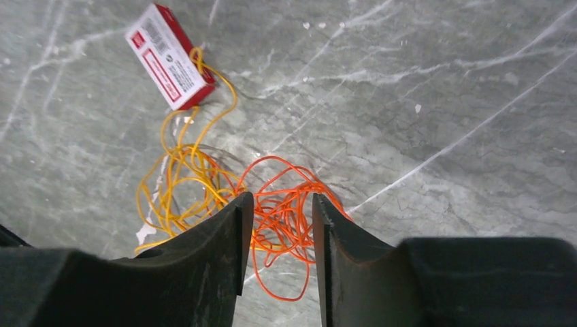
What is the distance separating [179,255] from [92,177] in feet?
0.942

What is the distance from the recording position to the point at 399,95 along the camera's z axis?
0.197 metres

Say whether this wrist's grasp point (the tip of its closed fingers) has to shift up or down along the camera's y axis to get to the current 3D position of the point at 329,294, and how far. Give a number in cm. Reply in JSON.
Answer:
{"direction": "down", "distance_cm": 2.0}

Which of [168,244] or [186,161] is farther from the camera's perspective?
[186,161]

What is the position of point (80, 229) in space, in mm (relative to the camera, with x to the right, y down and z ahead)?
(-237, 75, 325)

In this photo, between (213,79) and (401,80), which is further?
(213,79)

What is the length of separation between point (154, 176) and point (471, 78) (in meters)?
0.267

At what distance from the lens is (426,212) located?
8.40 inches

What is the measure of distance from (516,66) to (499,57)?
1.1 cm

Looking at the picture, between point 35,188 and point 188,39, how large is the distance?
264 millimetres

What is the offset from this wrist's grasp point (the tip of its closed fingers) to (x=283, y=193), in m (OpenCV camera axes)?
(-0.003, 0.007, 0.091)

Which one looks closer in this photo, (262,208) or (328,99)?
(328,99)

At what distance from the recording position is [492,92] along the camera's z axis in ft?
0.596

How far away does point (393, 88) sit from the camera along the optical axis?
7.75 inches

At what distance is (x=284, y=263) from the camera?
10.28 inches

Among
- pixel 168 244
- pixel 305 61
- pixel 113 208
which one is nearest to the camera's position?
pixel 168 244

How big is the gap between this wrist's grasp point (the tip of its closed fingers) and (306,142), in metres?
0.083

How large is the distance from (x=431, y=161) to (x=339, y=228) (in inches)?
5.40

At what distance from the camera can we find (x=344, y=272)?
6.0 cm

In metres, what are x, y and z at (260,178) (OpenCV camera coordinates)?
(-0.027, 0.014, 0.243)

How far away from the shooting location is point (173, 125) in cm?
25.3

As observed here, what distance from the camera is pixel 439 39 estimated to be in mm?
182

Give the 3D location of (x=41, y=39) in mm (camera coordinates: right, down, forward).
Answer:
(-232, -112, 268)

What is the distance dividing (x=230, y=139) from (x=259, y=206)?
60mm

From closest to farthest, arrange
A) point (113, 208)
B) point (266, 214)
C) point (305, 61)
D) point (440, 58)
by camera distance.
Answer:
point (440, 58)
point (305, 61)
point (266, 214)
point (113, 208)

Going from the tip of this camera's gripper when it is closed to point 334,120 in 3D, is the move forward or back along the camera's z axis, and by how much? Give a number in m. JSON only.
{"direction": "forward", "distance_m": 0.064}

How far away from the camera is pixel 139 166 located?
0.907 feet
